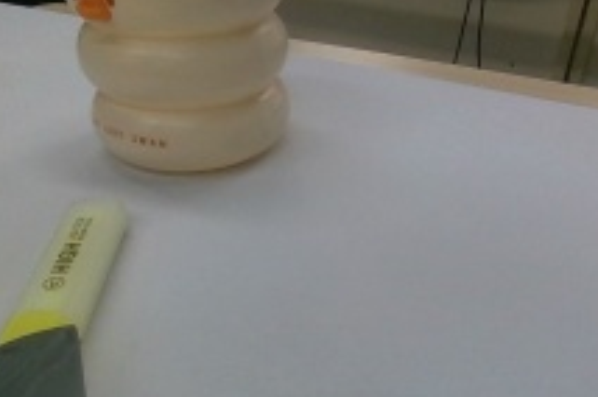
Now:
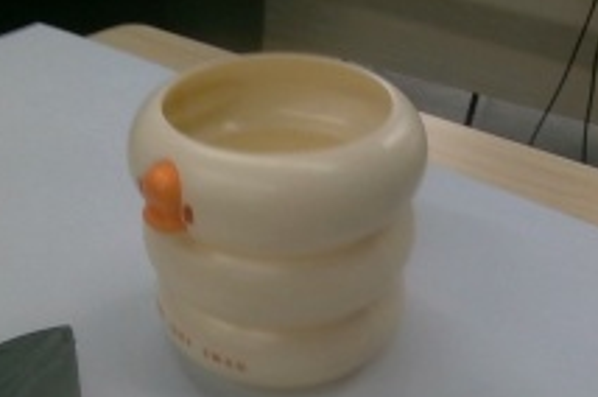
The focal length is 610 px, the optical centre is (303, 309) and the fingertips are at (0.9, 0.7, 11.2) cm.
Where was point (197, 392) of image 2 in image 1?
[129, 181]
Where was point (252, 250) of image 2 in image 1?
[162, 30]
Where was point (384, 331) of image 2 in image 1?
[273, 127]
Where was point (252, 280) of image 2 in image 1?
[163, 59]
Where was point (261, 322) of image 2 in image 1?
[174, 104]
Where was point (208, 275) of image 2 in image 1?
[129, 66]
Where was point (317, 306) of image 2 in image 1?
[215, 82]
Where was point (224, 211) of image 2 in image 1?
out of view
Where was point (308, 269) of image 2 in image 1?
[206, 49]
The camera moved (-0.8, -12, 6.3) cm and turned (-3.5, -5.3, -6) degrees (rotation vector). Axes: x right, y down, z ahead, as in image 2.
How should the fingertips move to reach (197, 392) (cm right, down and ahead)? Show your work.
Same point in image 1: (129, 181)
Lens distortion: small
Corrected for the turn = (129, 181) rotated by (3.5, 5.3, 6) degrees = (202, 130)
Shift in y = 130 − 392 = -262 px
Pixels from centre = 130 − 309 = -179 px
Depth = (focal length × move down − pixels from centre × move ahead) / shift = (610 × (-12) − (-179) × 6.3) / (-262) = (-7320 − (-1127.7)) / (-262) = -6192.3 / (-262) = 23.6 cm
Right of the camera = (x − centre x) × depth / focal length = (197 − 303) × 23.6 / 610 = -4.1 cm
Down from the camera = (y − centre y) × depth / focal length = (392 − 309) × 23.6 / 610 = 3.2 cm
From the fingertips = (right, down, depth) − fingertips = (-4.1, 3.2, 23.6) − (0.9, 0.7, 11.2) = (-5.0, 2.5, 12.4) cm
Would the fingertips close on that exact spot? no
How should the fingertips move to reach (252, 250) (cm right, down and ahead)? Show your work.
Same point in image 1: (162, 30)
Lens distortion: small
Corrected for the turn = (162, 30) rotated by (3.5, 5.3, 6) degrees = (249, -22)
Shift in y = -22 − 250 = -272 px
Pixels from centre = -22 − 309 = -331 px
Depth = (focal length × move down − pixels from centre × move ahead) / shift = (610 × (-12) − (-331) × 6.3) / (-272) = (-7320 − (-2085.3)) / (-272) = -5234.7 / (-272) = 19.2 cm
Right of the camera = (x − centre x) × depth / focal length = (252 − 303) × 19.2 / 610 = -1.6 cm
Down from the camera = (y − centre y) × depth / focal length = (250 − 309) × 19.2 / 610 = -1.9 cm
From the fingertips = (right, down, depth) − fingertips = (-1.6, -1.9, 19.2) − (0.9, 0.7, 11.2) = (-2.5, -2.6, 8.0) cm
Would the fingertips close on that exact spot? no
